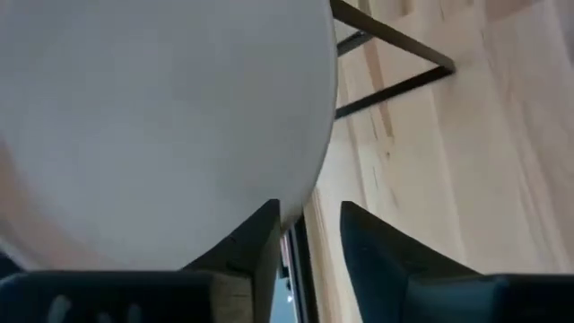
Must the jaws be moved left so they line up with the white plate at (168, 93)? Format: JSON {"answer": true}
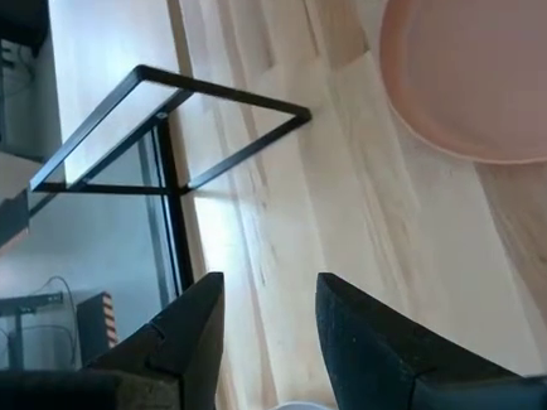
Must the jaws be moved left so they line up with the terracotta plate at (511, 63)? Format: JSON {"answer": false}
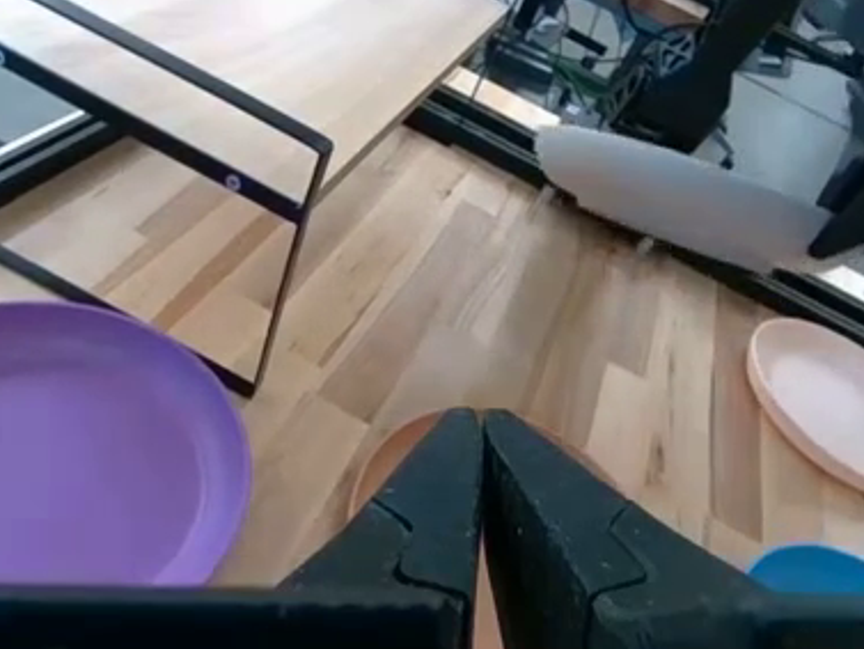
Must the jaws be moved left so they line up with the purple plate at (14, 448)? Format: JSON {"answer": true}
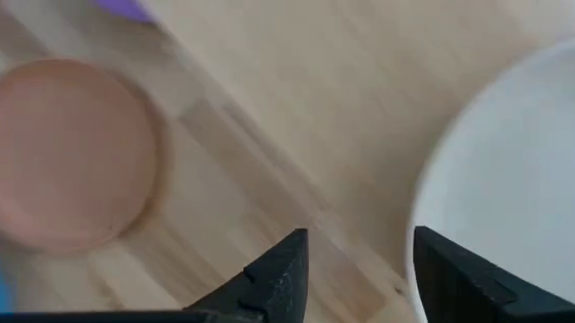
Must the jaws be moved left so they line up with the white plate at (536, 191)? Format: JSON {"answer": false}
